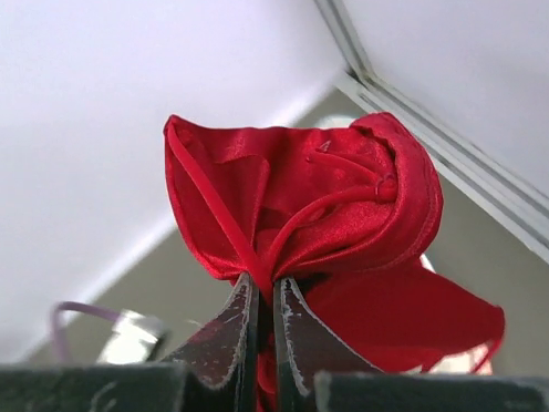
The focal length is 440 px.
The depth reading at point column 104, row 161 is 28.4 in.
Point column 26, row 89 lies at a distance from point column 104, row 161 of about 6.3 in.
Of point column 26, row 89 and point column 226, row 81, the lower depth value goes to point column 26, row 89.
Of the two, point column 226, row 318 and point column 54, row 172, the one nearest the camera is point column 226, row 318.
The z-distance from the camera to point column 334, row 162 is 6.7 in.
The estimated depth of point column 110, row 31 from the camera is 23.9 in.
